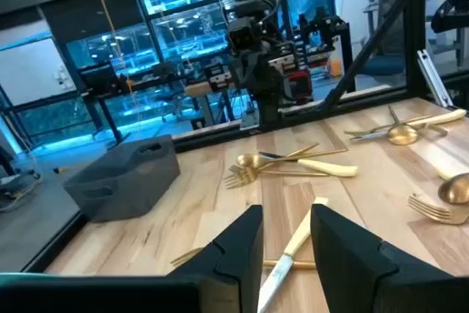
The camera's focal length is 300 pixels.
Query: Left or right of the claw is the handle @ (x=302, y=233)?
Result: Should be right.
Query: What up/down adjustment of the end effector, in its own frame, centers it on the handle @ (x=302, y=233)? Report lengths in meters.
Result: The up/down offset of the handle @ (x=302, y=233) from the tool axis, in gripper coordinates, is 0.133 m down.
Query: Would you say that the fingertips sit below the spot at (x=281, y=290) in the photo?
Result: No.
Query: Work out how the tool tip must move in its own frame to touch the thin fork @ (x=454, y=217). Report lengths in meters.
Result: Measured from the fingertips in the end effector's frame, the thin fork @ (x=454, y=217) lies 0.204 m to the right, 0.107 m down and 0.186 m forward.
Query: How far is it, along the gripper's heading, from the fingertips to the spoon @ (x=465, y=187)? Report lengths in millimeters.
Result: About 215 mm.
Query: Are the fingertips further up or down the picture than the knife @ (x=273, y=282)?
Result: In the picture, the fingertips appear further up.
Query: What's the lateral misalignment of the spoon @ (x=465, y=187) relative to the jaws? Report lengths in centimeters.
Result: Roughly 22.9 cm to the right for the spoon @ (x=465, y=187).
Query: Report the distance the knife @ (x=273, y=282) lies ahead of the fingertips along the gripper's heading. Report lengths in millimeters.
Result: I'd say 132 mm.
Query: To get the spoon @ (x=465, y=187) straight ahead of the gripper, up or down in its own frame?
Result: To aim directly at the spoon @ (x=465, y=187), the end effector must shift, in its own frame, down.
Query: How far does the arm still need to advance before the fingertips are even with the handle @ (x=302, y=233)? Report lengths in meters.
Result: That'd be 0.197 m.
